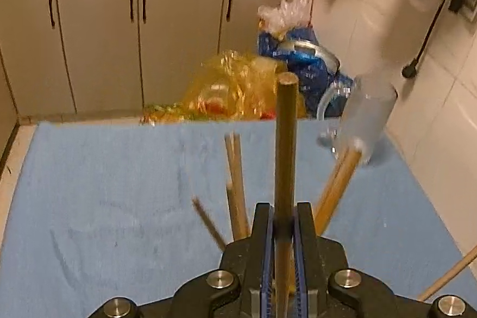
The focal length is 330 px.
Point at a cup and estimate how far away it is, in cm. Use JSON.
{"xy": [372, 96], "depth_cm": 52.2}
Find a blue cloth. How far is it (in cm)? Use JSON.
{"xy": [103, 221], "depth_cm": 40.7}
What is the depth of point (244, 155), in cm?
56.7
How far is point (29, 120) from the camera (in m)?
1.375
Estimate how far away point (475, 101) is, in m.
0.593
